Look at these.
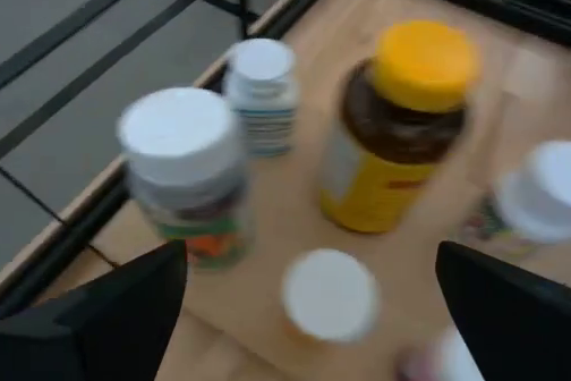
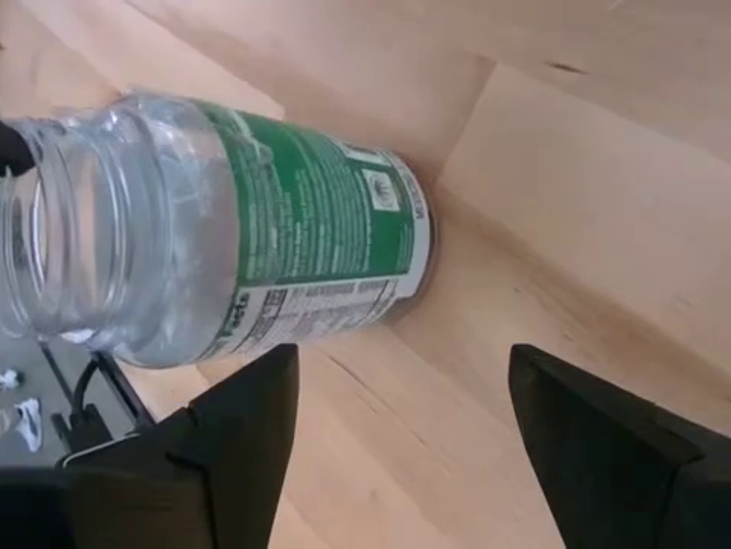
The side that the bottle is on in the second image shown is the left.
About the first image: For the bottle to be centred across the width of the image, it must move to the left.
